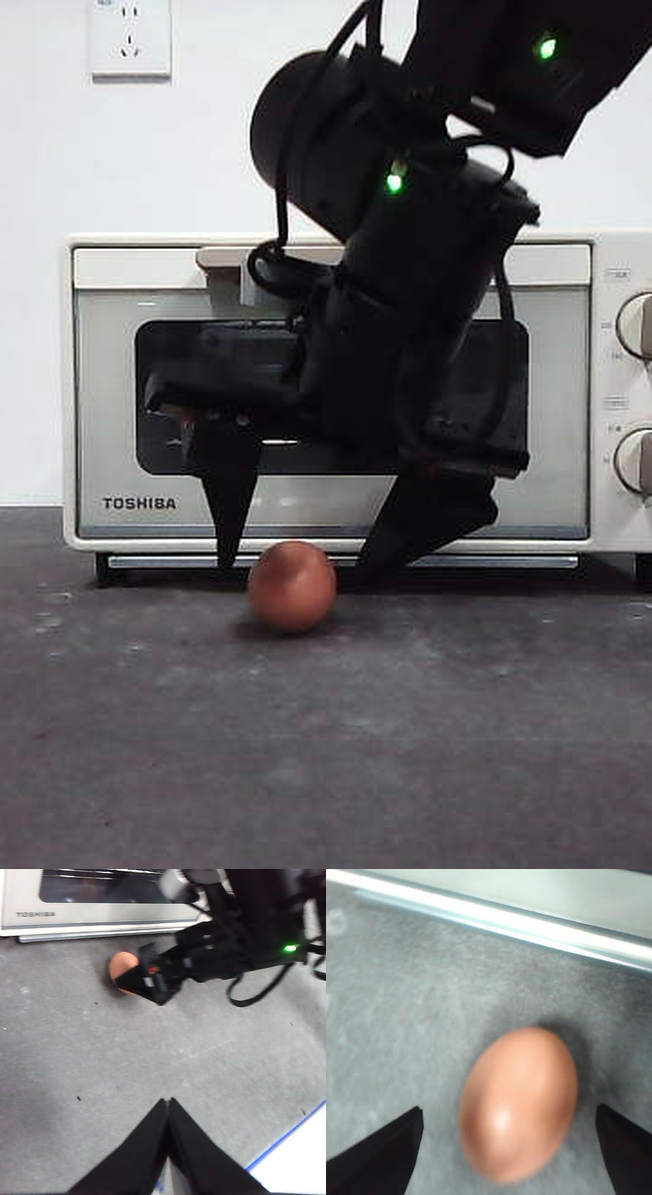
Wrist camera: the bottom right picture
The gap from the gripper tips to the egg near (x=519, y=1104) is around 0.8cm.
